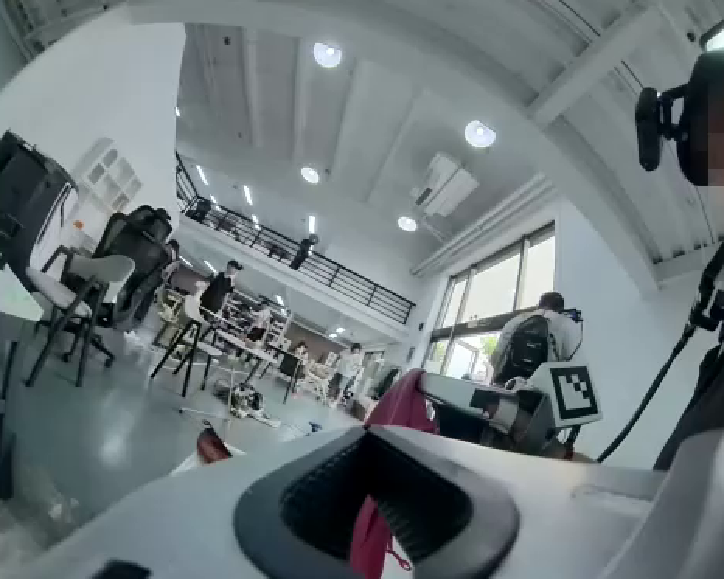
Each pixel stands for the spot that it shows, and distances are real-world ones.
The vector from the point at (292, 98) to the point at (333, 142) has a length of 1.41 metres.
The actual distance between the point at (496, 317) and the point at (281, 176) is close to 6.37 metres.
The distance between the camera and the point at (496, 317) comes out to 3.83 metres.
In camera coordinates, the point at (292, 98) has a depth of 4.50 metres.
